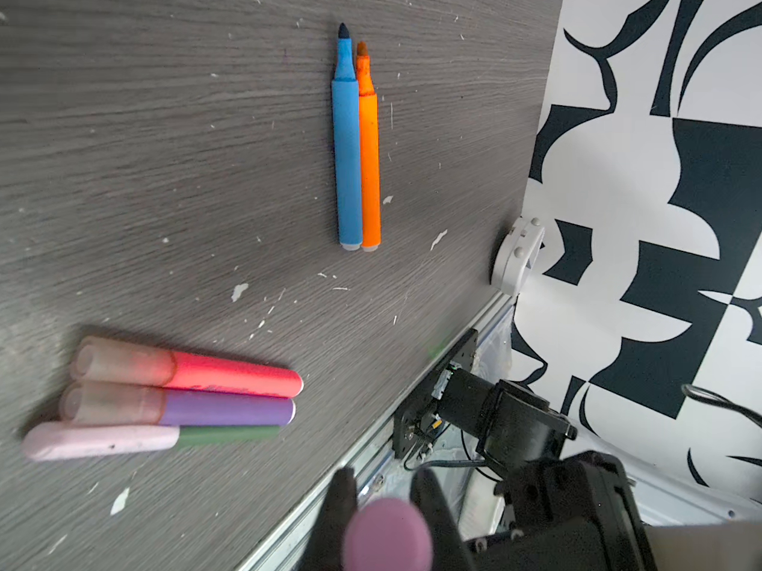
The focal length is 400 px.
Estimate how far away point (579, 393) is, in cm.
74.3
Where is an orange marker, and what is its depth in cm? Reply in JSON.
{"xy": [371, 175], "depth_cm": 25.7}
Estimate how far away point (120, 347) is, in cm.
16.4
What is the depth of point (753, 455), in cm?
60.9
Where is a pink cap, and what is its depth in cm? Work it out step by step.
Location: (387, 546)
Edges: (343, 569), (430, 569)
Span in pixels = 430 - 343 = 87 px
Physical span ≈ 1.4 cm
Depth = focal length * physical span / span in pixels = 400 * 1.4 / 87 = 6.4 cm
